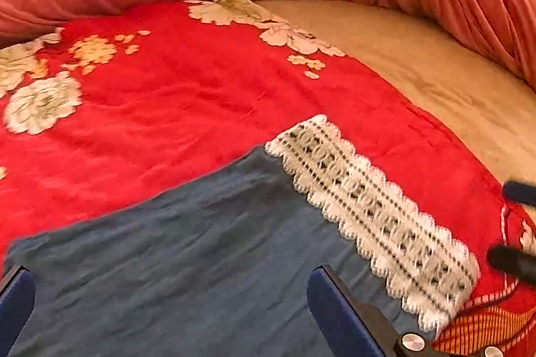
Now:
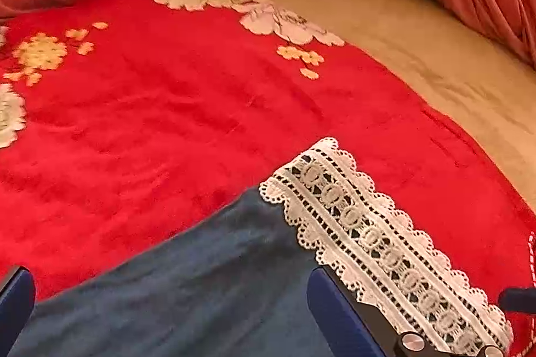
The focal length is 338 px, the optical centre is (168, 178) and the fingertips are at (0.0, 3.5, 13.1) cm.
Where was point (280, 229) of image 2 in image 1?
[279, 174]
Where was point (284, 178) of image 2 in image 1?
[283, 140]
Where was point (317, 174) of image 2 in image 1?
[309, 138]
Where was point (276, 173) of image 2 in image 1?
[278, 137]
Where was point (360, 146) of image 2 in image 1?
[348, 126]
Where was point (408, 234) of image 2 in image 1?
[381, 183]
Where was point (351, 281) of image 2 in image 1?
[334, 215]
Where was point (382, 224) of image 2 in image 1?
[359, 175]
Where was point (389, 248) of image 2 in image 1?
[365, 192]
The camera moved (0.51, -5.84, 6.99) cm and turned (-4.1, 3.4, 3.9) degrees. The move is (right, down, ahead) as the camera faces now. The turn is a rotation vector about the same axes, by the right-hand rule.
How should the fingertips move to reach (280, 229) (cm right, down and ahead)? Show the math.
Match in image 1: (279, 174)
Lens distortion: small
Corrected for the turn = (279, 174) rotated by (4.1, -3.4, -3.9) degrees = (256, 143)
Shift in y = 143 − 229 = -86 px
Pixels from centre = 143 − 178 = -35 px
Depth = (focal length × move down − pixels from centre × move ahead) ÷ shift = (338 × (-5.84) − (-35) × 6.99) ÷ (-86) = (-1973.92 − (-244.65)) ÷ (-86) = -1729.27 ÷ (-86) = 20.1 cm
Right of the camera ≈ 6.9 cm
Down from the camera ≈ 3.1 cm
Offset = (right, down, depth) − fingertips = (6.9, 3.1, 20.1) − (0.0, 3.5, 13.1) = (6.9, -0.4, 7.0) cm
Would the fingertips close on that exact spot? no
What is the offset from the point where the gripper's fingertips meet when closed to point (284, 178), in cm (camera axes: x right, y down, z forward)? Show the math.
Match in image 1: (283, 140)
Lens distortion: small
Corrected for the turn = (283, 140) rotated by (4.1, -3.4, -3.9) degrees = (259, 109)
Shift in y = 109 − 178 = -69 px
Pixels from centre = 109 − 178 = -69 px
Depth = (focal length × move down − pixels from centre × move ahead) ÷ shift = (338 × (-5.84) − (-69) × 6.99) ÷ (-69) = (-1973.92 − (-482.31)) ÷ (-69) = -1491.61 ÷ (-69) = 21.6 cm
Right of the camera ≈ 7.7 cm
Down from the camera ≈ 0.0 cm
Offset = (right, down, depth) − fingertips = (7.7, 0.0, 21.6) − (0.0, 3.5, 13.1) = (7.7, -3.5, 8.5) cm
Would the fingertips close on that exact spot? no
